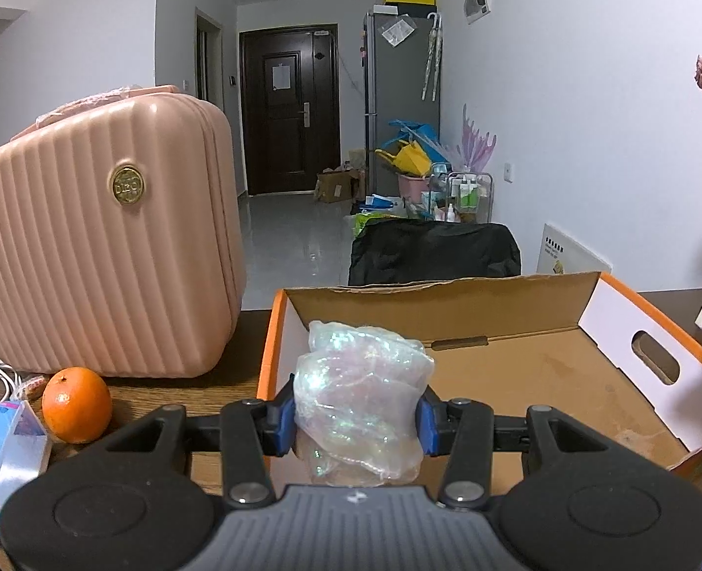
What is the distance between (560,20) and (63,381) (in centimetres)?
156.7

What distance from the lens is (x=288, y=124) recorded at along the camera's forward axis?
4.143 metres

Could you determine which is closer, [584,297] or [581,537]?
[581,537]

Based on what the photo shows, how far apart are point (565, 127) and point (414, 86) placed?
66.71 inches

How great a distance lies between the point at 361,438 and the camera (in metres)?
0.111

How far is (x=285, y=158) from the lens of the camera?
4.330 m

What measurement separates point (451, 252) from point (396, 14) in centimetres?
222.8

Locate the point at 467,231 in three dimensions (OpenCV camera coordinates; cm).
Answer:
(33.7, -15.9, 102.8)

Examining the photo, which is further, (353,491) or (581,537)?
(353,491)

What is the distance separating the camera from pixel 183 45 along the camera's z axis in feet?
7.278

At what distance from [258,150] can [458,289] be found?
4.449 m

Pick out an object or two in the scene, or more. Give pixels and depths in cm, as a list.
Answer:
- crumpled iridescent plastic bag (360, 399): 11.3 cm
- cardboard box (533, 374): 29.2 cm

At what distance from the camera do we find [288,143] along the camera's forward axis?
167.29 inches

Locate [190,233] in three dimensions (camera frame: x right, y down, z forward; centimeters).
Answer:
(-11.1, -3.7, 23.6)

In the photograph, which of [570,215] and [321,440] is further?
[570,215]

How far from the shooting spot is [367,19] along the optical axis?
7.232 ft

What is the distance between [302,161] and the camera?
4367 mm

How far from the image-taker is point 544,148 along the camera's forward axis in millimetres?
1224
